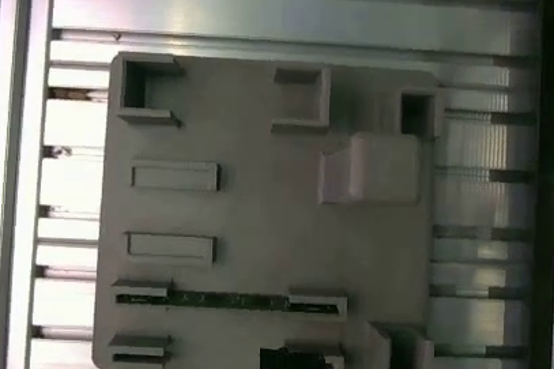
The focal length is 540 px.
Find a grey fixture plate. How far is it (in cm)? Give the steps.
Location: (234, 135)
Edges: (101, 209), (430, 231)
Size in pixels = √((430 − 101)² + (231 − 209)²) = 330 px
Physical size ≈ 21.6 cm
Depth = focal length × physical size / size in pixels = 540 × 21.6 / 330 = 35.3 cm
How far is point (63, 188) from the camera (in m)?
0.358
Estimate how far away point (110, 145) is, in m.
0.351
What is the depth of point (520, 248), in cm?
36.3
